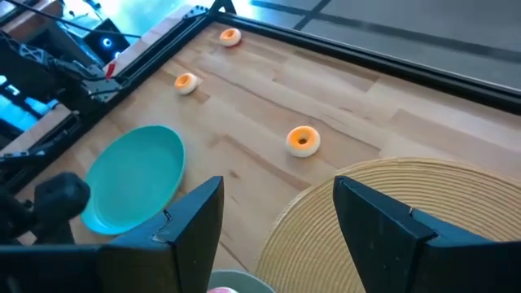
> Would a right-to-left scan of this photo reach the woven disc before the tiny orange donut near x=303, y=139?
yes
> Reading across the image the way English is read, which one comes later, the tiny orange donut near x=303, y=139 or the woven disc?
the woven disc
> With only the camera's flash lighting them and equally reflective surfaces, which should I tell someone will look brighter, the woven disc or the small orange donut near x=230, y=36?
the woven disc
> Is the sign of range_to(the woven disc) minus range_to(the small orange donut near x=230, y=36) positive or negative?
negative
